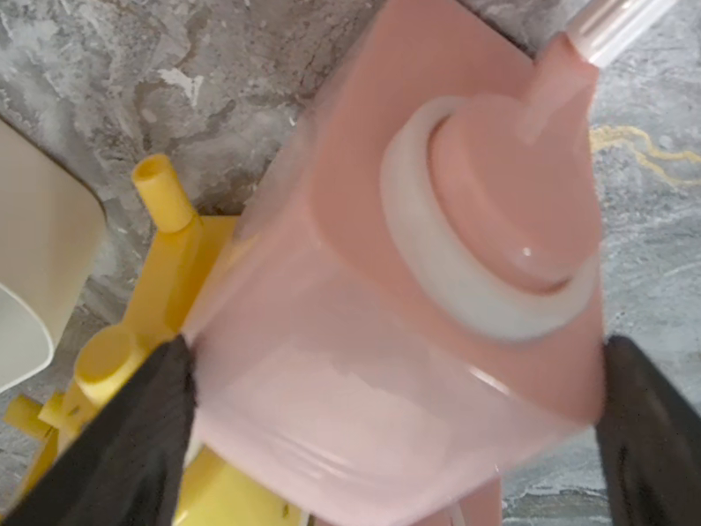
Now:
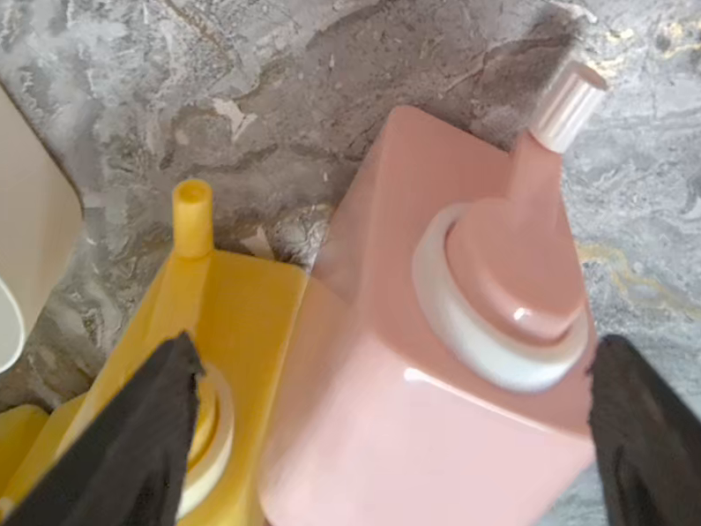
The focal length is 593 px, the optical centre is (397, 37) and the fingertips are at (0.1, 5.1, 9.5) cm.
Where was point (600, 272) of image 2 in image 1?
[622, 157]
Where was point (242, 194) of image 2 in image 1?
[225, 157]
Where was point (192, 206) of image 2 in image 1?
[151, 181]
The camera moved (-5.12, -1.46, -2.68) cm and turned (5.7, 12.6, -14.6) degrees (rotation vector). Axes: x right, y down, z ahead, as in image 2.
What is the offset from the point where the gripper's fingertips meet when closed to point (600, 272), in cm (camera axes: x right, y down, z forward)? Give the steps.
In image 1: (622, 157)
Lens distortion: small
Without the rotation = (622, 157) rotated by (-5.7, -12.6, 14.6) degrees = (444, 248)
Disparity in x = 444 − 600 = -156 px
Pixels from centre = 444 − 397 = 47 px
Depth = (focal length × move right − pixels from centre × move ahead) / disparity = (593 × (-5.12) − 47 × (-2.68)) / (-156) = (-3036.16 − (-125.96)) / (-156) = -2910.2 / (-156) = 18.7 cm
Right of the camera ≈ 6.4 cm
Down from the camera ≈ 6.9 cm
Offset = (right, down, depth) − fingertips = (6.4, 6.9, 18.7) − (0.1, 5.1, 9.5) = (6.3, 1.8, 9.2) cm
Between the fingers? no
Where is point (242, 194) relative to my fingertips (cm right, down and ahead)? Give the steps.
In image 1: (225, 157)
Lens distortion: small
Without the rotation = (225, 157) rotated by (-5.7, -12.6, 14.6) degrees = (29, 163)
Disparity in x = 29 − 242 = -213 px
Pixels from centre = 29 − 397 = -368 px
Depth = (focal length × move right − pixels from centre × move ahead) / disparity = (593 × (-5.12) − (-368) × (-2.68)) / (-213) = (-3036.16 − 986.24) / (-213) = -4022.4 / (-213) = 18.9 cm
Right of the camera ≈ -4.9 cm
Down from the camera ≈ 4.7 cm
Offset = (right, down, depth) − fingertips = (-4.9, 4.7, 18.9) − (0.1, 5.1, 9.5) = (-5.0, -0.4, 9.4) cm
Between the fingers? no
